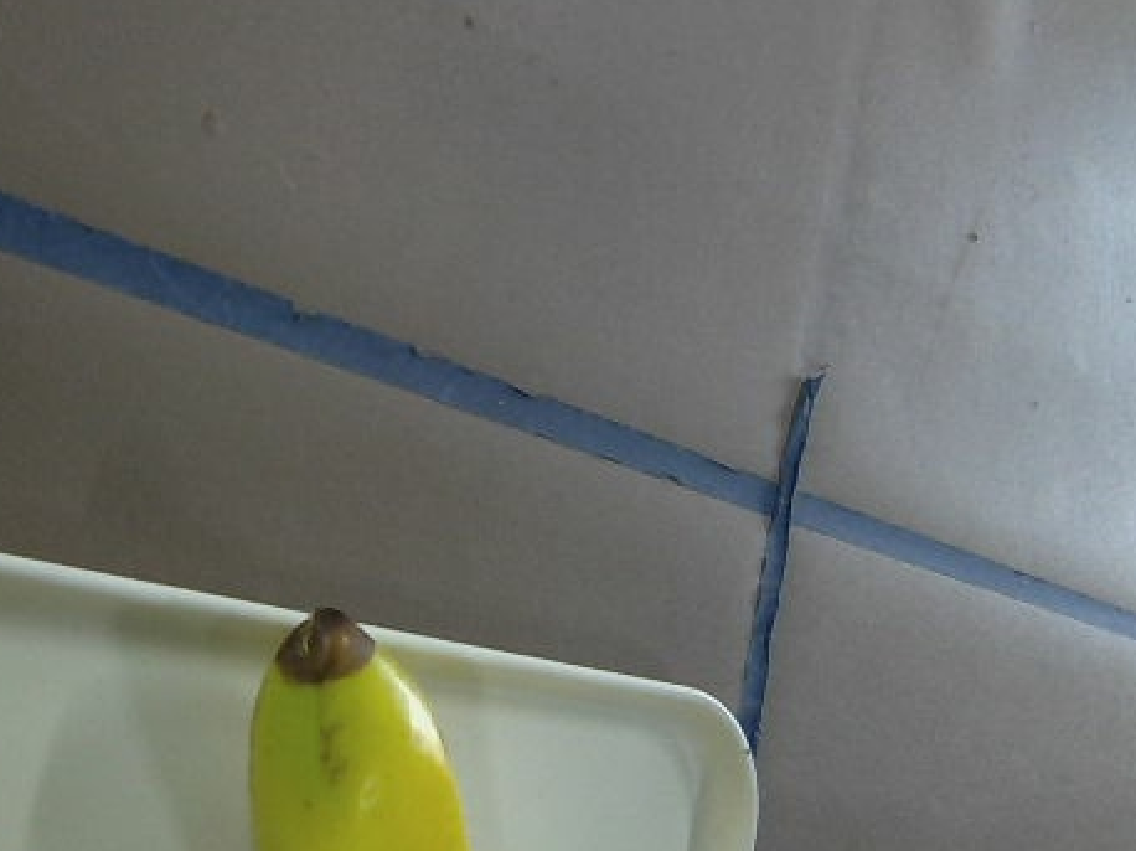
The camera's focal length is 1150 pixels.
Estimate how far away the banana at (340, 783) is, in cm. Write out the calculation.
True size ≈ 3.4 cm
Endpoints: (252, 799), (447, 764)
Size in pixels = √((447 - 252)² + (799 - 764)²) = 198 px
Distance = focal length × true size / size in pixels = 1150 × 3.4 / 198 = 19.7 cm
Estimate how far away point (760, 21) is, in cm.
33.0
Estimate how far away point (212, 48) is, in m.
0.230
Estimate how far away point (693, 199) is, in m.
0.312
